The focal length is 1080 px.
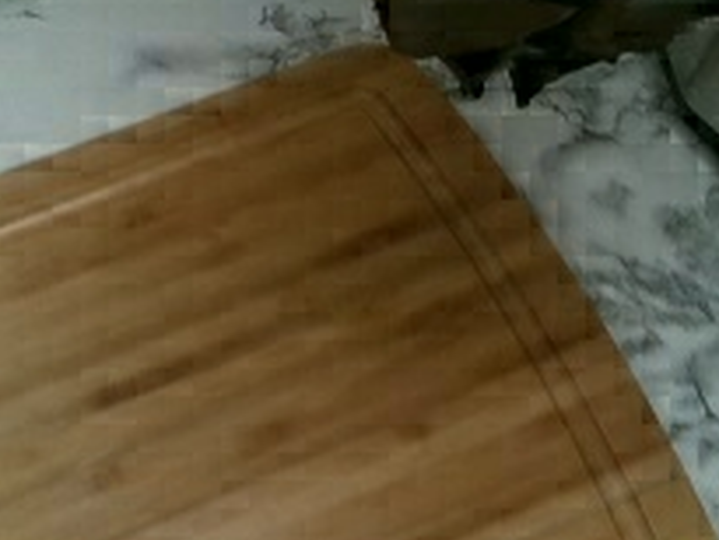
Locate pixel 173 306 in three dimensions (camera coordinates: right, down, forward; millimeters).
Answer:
(-57, 11, 331)

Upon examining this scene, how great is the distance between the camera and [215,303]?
0.332m

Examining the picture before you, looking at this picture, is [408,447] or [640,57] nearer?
[408,447]

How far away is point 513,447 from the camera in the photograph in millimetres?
317

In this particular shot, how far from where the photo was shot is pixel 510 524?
0.309 meters

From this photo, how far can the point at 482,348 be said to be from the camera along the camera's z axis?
328 millimetres

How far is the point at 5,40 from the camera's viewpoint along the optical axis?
1.272 feet

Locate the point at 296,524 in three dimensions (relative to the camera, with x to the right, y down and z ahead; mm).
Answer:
(-18, 73, 308)

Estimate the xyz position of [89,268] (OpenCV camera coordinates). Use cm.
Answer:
(-8.5, -0.1, 33.5)

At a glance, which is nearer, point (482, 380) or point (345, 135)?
point (482, 380)

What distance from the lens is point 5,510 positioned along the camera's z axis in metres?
0.308

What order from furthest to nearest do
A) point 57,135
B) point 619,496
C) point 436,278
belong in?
point 57,135, point 436,278, point 619,496

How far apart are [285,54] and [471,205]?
0.094 metres

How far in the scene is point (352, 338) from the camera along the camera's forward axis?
1.077 ft

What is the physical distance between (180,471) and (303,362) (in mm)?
48

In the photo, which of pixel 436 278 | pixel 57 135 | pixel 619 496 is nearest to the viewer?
pixel 619 496

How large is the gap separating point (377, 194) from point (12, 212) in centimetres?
11.7

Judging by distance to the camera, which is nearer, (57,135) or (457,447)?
(457,447)

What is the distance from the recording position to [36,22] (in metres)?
0.391

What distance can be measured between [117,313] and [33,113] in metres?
0.093

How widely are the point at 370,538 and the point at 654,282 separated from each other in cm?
12.8

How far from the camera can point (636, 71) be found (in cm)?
38.6

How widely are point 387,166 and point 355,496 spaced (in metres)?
0.107
